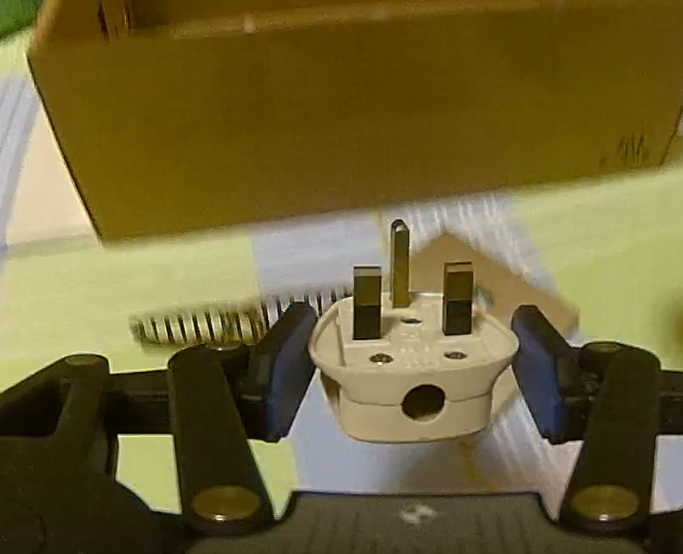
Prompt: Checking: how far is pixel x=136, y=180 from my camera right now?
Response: Roughly 30.5 cm.

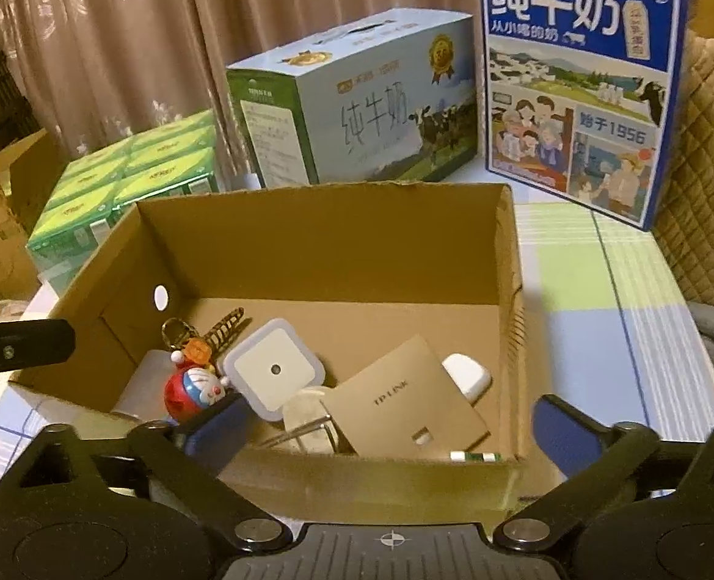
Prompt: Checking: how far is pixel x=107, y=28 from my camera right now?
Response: Roughly 121.4 cm.

